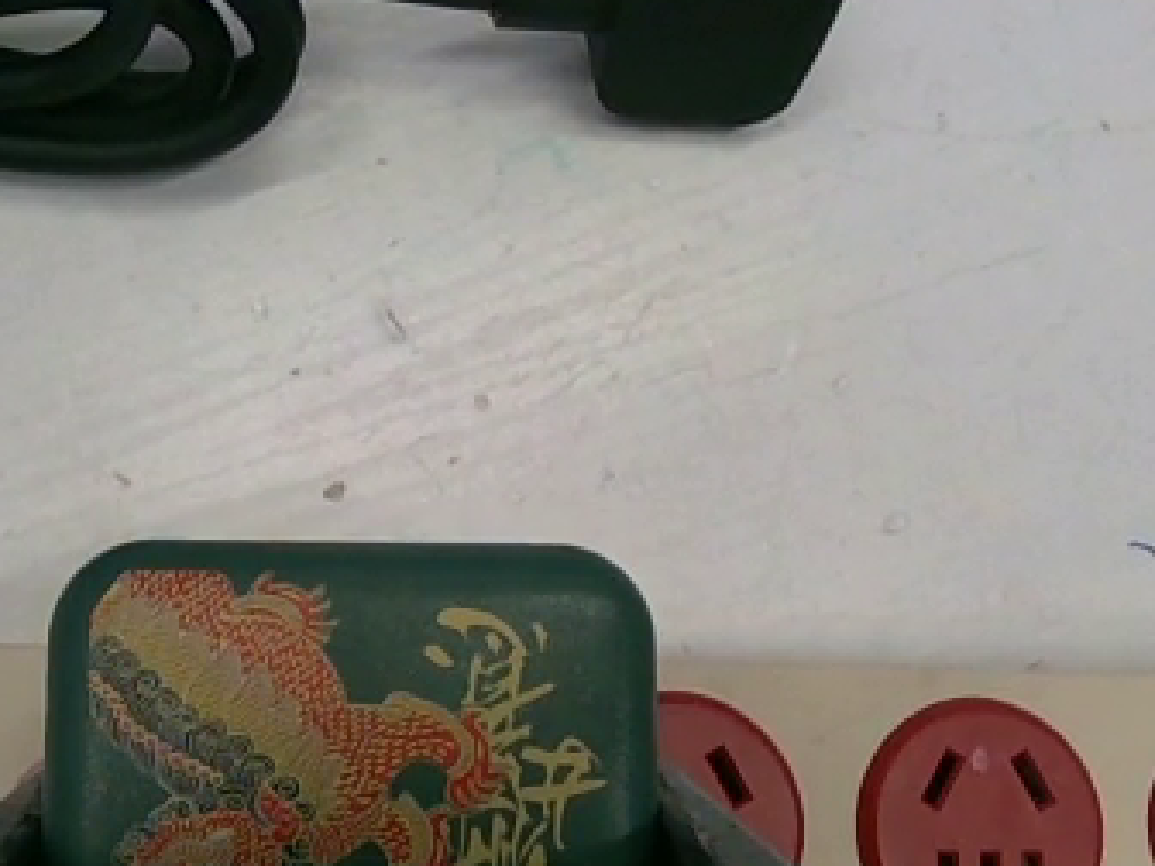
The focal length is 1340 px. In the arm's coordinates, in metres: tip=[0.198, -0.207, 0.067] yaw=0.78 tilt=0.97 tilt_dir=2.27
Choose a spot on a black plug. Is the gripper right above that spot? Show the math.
Black plug: at (706, 12)
Going straight down, the gripper lands at: (367, 785)
Error right in the image: about 0.055 m
Error up in the image: about 0.116 m
Image right, in the arm's axes = (cos(yaw), sin(yaw)) = (cos(0.78), sin(0.78)) = (0.711, 0.703)
Image up, in the arm's axes = (-sin(yaw), cos(yaw)) = (-0.703, 0.711)
Move = error right * image right + error up * image up = 0.055 * (0.711, 0.703) + 0.116 * (-0.703, 0.711) = (-0.042, 0.121) m
Goal = tip + move = (0.198, -0.207) + (-0.042, 0.121) = (0.156, -0.086) m
Length of the move = sqrt((-0.042)^2 + 0.121^2) = 0.128 m
Lined up (within 0.02 m)? 0.128 >= 0.02, so no
